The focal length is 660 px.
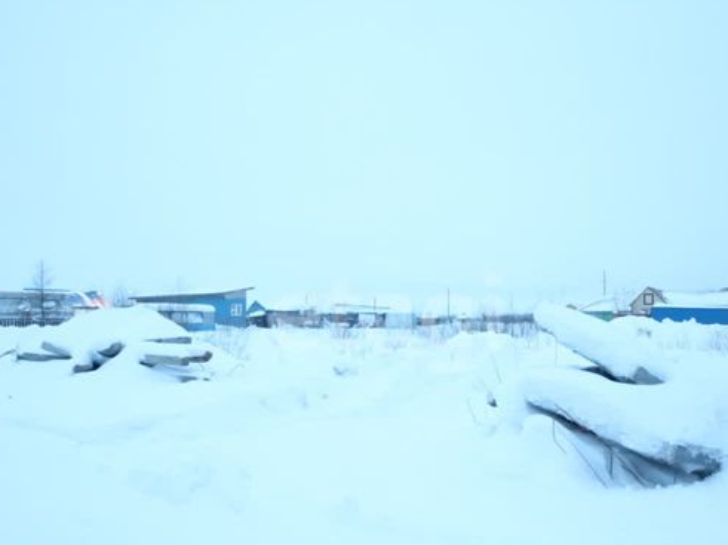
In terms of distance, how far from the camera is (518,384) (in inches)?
262

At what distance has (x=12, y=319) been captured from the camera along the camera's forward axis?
31.9 m

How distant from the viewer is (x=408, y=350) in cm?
1868

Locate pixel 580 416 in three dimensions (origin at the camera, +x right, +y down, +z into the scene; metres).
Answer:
(1.88, 1.25, 5.61)

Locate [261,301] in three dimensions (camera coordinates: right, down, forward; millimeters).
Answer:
(-11641, 3411, 76645)

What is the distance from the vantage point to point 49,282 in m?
46.3

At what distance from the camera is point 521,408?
6436 mm

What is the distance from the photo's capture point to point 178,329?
14.4 metres

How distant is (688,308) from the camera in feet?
132

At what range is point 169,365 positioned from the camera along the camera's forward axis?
11.5 metres

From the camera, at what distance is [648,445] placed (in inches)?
203

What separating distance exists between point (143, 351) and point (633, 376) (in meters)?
8.30

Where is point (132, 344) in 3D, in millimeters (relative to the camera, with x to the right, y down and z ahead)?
(-4183, 1321, 12163)
